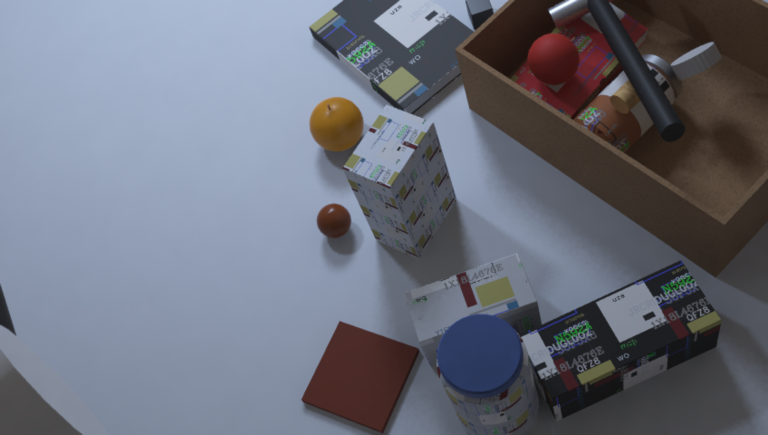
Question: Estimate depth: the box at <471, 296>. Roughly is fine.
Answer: 1.03 metres.

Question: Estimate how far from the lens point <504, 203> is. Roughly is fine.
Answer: 1.17 metres.

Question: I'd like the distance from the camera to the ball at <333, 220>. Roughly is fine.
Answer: 1.16 metres.

